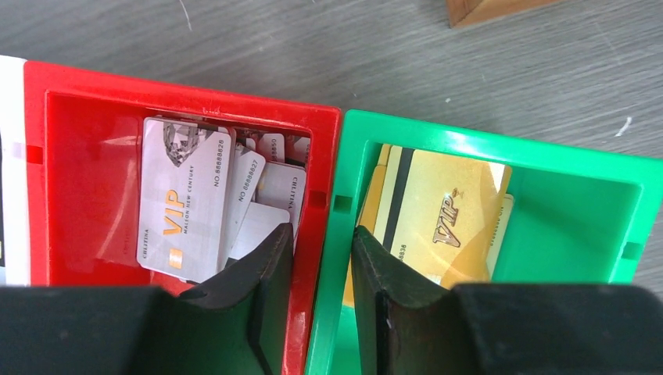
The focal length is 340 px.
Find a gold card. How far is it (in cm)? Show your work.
Location: (449, 187)
Edges: (388, 211), (494, 229)
Span in the image = sqrt((494 - 388)**2 + (229 - 211)**2) = 108 px
Physical span ~ 6.5 cm
Depth = focal length * physical span / span in the image = 340 * 6.5 / 108 = 20.5 cm
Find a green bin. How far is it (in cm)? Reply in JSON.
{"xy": [588, 193], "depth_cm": 14.6}
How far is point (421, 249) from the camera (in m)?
0.195
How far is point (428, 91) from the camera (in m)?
0.193
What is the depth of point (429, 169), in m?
0.185
